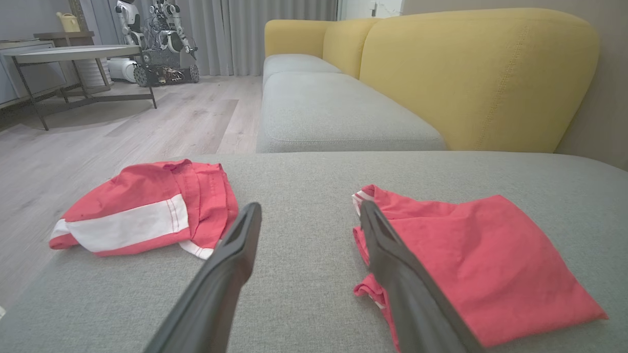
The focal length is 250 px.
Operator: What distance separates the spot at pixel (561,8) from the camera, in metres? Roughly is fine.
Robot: ~0.7 m.
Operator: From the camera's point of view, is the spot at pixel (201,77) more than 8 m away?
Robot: No.
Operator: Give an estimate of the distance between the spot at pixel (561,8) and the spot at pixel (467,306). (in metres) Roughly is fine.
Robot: ~1.0 m.
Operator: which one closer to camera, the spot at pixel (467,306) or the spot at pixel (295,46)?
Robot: The spot at pixel (467,306).
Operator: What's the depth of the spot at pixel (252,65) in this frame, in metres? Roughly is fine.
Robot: ~3.5 m.
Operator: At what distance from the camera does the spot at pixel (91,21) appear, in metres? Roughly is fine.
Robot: ~2.8 m.
